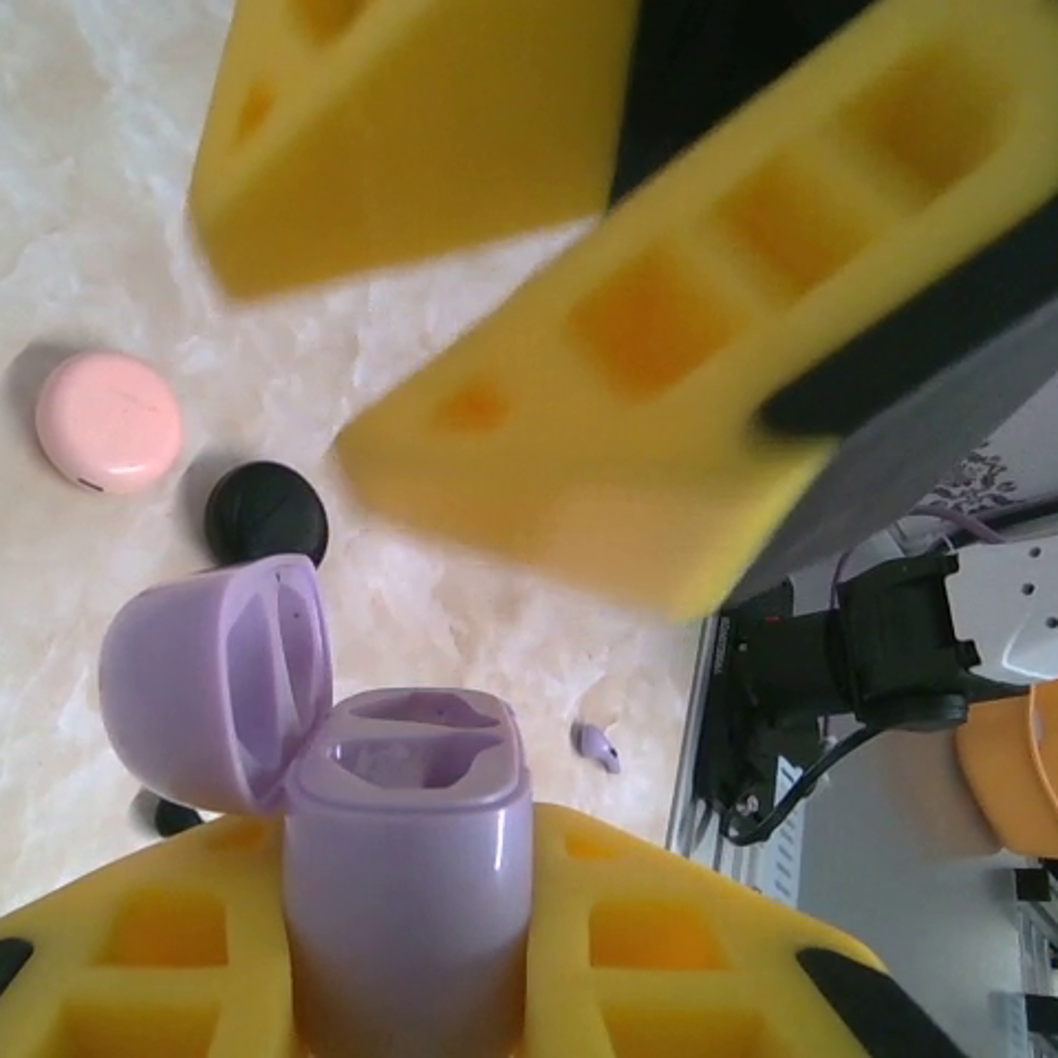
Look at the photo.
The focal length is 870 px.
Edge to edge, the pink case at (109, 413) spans 0.047 metres.
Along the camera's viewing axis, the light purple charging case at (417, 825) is 0.061 metres out.
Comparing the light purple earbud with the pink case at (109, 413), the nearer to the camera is the pink case.
